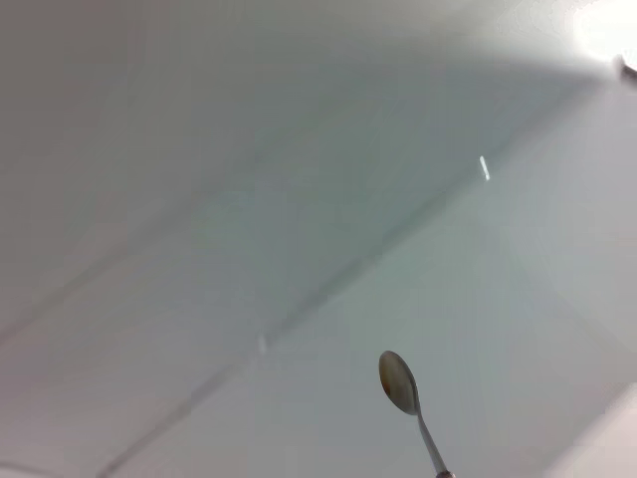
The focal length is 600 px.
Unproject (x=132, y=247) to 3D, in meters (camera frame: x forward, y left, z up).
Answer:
(0.492, 0.145, -0.005)

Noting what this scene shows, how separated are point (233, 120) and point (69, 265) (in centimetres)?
16.7

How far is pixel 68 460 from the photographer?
64.9 cm

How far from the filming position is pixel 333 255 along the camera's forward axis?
0.676 metres

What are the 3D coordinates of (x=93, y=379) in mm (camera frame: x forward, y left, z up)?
(579, 207, -131)

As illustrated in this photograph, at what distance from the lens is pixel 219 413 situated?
27.40 inches

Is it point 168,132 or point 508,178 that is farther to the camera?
point 508,178

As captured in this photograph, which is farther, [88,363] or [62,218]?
[88,363]

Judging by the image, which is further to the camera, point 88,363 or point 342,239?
point 342,239

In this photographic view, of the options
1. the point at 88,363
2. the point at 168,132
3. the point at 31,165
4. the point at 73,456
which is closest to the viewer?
the point at 31,165

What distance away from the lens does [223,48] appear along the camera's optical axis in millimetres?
427

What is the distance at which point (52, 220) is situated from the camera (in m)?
0.429

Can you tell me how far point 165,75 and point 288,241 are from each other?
0.789 feet

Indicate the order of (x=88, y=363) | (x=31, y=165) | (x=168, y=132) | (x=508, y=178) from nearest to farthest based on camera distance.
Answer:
(x=31, y=165)
(x=168, y=132)
(x=88, y=363)
(x=508, y=178)

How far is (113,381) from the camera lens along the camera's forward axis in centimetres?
60.2

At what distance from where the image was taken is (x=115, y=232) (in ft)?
1.546

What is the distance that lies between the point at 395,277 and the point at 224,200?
0.901ft

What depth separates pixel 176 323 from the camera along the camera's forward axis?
0.599m

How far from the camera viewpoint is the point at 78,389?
0.576 metres

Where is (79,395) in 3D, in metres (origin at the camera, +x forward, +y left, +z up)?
(0.583, 0.222, -0.147)

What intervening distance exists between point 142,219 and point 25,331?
127mm

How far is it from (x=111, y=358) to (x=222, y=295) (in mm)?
119

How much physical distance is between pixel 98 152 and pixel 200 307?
0.227 meters
